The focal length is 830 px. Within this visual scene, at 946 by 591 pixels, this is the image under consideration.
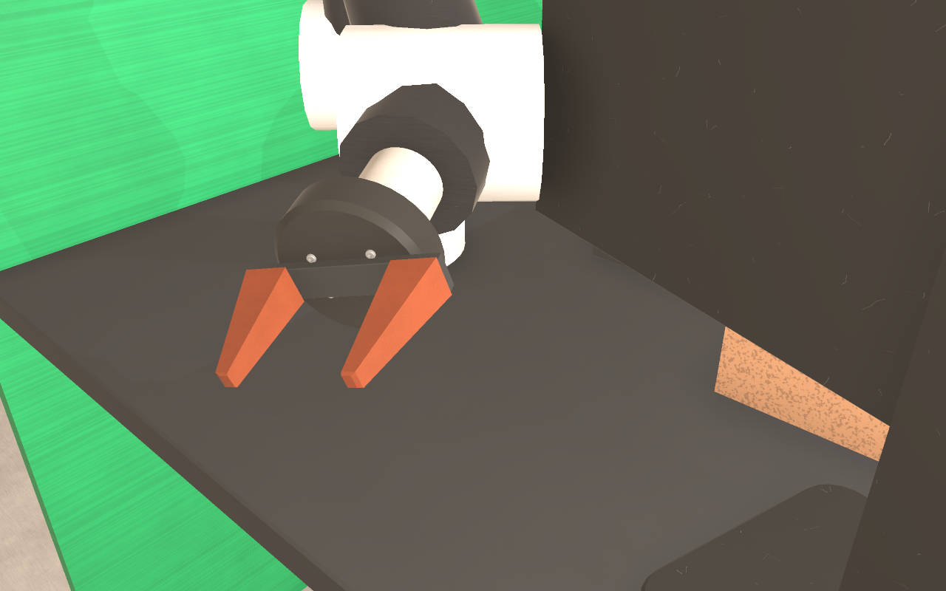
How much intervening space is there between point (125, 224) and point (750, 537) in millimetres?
668

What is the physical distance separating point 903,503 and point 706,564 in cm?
14.0

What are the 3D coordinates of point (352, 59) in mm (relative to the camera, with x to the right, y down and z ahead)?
(-68, -134, 473)

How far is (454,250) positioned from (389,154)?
32.1 centimetres

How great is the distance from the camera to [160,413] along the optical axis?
1.928 feet

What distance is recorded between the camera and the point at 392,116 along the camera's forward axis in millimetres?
447

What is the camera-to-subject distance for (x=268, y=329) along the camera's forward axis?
0.402m

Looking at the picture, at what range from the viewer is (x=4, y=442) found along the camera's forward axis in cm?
156.7

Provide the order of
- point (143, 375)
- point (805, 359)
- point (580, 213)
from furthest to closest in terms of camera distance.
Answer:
1. point (143, 375)
2. point (580, 213)
3. point (805, 359)

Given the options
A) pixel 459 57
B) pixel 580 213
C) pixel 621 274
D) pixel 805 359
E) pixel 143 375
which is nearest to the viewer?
pixel 805 359

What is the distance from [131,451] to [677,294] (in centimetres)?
72.0

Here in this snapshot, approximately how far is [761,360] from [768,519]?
12.4 cm

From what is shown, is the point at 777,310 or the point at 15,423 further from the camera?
the point at 15,423

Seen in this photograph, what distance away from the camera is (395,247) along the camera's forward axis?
0.394 meters

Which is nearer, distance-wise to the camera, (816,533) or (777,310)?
(777,310)

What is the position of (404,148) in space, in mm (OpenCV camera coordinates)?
(-38, -81, 459)

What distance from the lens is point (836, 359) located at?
0.380 m

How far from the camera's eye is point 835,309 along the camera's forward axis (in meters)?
0.373

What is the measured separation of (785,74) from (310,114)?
0.431 meters

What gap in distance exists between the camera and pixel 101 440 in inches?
35.99

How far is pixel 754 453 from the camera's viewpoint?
0.547 m

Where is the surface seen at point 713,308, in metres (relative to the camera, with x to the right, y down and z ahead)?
(0.127, 0.007, 0.440)

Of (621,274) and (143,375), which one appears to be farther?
(621,274)
